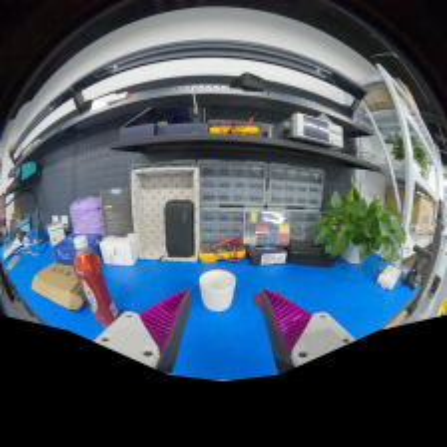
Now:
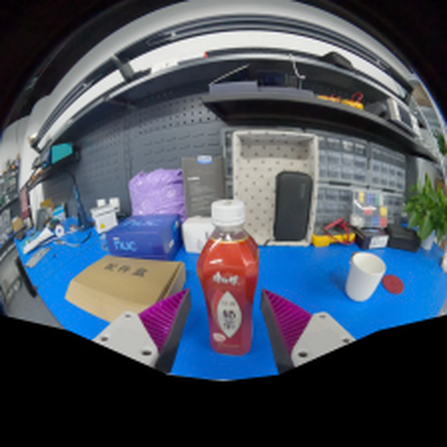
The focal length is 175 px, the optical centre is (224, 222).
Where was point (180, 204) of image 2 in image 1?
[101, 226]
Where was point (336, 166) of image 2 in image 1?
[228, 190]
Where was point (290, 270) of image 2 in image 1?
[168, 280]
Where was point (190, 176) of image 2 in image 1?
[106, 205]
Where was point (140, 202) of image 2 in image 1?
[77, 223]
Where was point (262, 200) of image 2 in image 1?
[159, 223]
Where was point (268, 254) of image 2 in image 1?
[161, 267]
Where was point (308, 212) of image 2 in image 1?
[192, 233]
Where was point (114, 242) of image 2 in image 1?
[58, 253]
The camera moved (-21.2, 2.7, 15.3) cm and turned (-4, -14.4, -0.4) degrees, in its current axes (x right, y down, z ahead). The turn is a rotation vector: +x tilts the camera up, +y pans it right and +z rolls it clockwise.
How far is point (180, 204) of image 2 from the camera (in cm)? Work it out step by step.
Match in image 1: (101, 226)
Lens distortion: too large to triangulate
Estimated depth ≈ 58.1 cm
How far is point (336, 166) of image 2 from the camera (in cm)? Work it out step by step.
Match in image 1: (228, 190)
Lens distortion: too large to triangulate
Estimated depth ≈ 50.1 cm
